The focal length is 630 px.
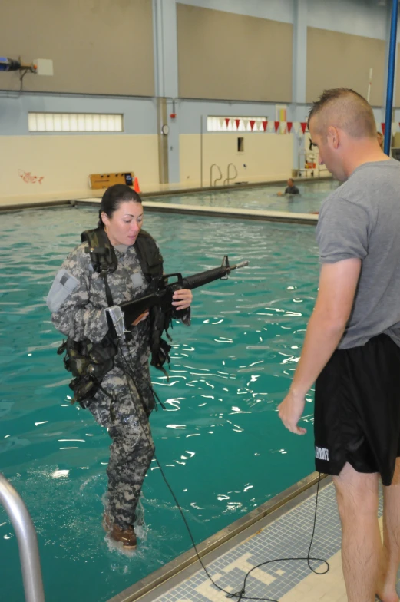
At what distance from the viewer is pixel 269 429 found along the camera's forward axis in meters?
4.89

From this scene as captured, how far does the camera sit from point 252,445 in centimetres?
465

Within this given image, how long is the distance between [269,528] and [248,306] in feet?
16.8

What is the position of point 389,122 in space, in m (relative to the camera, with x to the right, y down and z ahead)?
(1.75, -1.64, 5.78)

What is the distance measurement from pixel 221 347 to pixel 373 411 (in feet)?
14.4

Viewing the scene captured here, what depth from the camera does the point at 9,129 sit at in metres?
20.1

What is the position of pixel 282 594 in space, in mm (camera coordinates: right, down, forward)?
(331, 1174, 2506)

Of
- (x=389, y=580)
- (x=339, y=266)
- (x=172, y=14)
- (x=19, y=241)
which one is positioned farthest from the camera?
(x=172, y=14)

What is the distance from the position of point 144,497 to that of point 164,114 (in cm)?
2253

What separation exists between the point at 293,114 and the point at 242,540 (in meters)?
29.1

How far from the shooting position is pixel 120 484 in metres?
3.23

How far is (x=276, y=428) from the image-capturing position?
16.2 feet

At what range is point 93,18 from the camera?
21.5m

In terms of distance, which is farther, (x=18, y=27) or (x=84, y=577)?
(x=18, y=27)

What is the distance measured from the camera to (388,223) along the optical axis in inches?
80.0

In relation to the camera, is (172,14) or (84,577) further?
(172,14)

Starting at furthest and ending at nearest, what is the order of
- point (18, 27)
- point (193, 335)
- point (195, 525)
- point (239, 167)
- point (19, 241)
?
1. point (239, 167)
2. point (18, 27)
3. point (19, 241)
4. point (193, 335)
5. point (195, 525)

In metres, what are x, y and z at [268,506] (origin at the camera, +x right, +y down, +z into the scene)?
(0.35, 1.05, 3.20)

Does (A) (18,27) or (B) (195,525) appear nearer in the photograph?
(B) (195,525)

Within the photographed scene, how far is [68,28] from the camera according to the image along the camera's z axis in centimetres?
2089

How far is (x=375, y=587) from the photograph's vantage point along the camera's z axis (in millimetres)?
2266

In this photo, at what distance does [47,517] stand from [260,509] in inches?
53.5

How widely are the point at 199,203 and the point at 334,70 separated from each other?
15653mm
